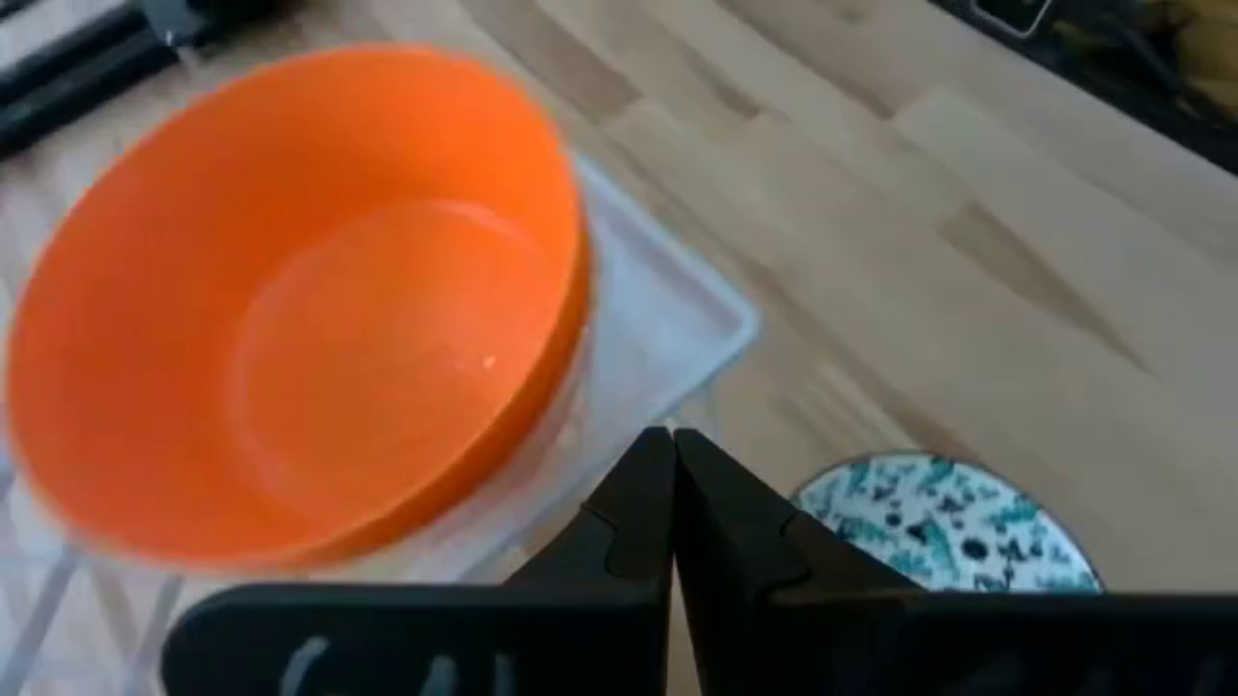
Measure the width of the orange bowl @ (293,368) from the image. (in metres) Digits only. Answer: 0.115
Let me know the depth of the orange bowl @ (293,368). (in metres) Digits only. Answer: 0.162
